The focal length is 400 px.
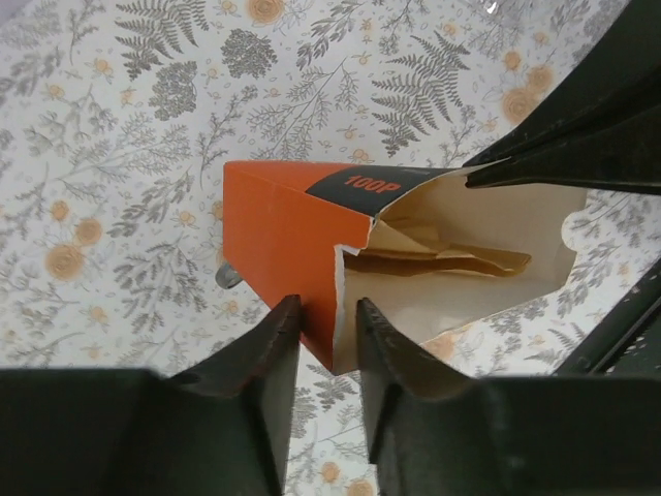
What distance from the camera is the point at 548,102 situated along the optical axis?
0.132m

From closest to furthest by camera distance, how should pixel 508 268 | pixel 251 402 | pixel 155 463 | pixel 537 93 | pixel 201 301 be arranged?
pixel 155 463, pixel 251 402, pixel 508 268, pixel 201 301, pixel 537 93

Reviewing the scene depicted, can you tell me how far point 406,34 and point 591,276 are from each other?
0.347 m

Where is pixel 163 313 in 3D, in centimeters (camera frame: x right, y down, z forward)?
(-18.0, 6.6, 43.0)

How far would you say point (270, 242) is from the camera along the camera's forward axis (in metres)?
0.188

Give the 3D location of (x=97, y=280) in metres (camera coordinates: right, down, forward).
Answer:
(-0.251, 0.031, 0.429)

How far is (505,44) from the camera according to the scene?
1.523ft

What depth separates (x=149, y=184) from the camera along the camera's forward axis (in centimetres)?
43.7

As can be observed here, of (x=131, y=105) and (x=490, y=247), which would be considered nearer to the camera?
(x=490, y=247)

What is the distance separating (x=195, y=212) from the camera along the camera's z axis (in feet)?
1.436

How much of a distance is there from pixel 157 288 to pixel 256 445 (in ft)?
1.329

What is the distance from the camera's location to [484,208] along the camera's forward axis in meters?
0.199

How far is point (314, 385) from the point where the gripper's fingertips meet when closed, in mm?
309

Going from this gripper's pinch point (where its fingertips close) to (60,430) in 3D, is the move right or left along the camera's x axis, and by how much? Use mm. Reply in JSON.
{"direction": "left", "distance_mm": 19}

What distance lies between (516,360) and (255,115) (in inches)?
15.63

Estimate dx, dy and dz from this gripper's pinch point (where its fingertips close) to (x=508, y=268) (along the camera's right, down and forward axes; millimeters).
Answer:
(87, -11, 44)

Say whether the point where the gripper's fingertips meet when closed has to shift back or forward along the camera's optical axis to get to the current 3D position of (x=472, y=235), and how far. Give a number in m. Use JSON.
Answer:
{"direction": "forward", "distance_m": 0.054}

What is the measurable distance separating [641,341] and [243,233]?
0.471m

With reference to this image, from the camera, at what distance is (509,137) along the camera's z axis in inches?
5.98

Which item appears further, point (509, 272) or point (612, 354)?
point (612, 354)

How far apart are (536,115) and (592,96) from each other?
2.3 centimetres

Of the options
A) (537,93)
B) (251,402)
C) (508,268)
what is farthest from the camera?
(537,93)

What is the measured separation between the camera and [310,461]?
0.427 metres

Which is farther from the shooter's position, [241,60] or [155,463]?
[241,60]

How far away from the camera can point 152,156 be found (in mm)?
439

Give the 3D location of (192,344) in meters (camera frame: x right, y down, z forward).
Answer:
(-0.149, 0.099, 0.429)

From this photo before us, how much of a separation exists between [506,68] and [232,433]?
1.705 ft
